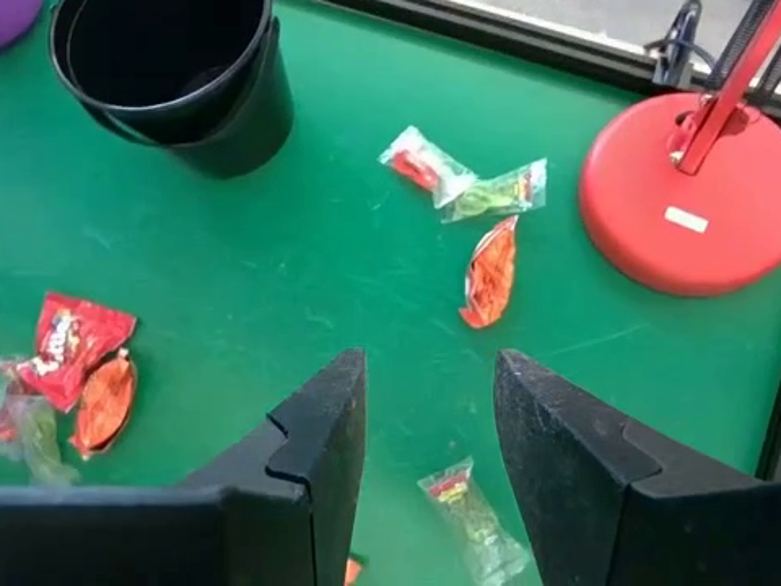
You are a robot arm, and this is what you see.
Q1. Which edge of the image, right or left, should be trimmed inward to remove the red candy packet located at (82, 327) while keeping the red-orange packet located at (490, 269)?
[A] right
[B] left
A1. B

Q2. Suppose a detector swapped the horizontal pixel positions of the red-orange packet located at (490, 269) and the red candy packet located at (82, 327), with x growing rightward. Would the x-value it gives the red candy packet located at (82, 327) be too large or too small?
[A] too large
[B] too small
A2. A

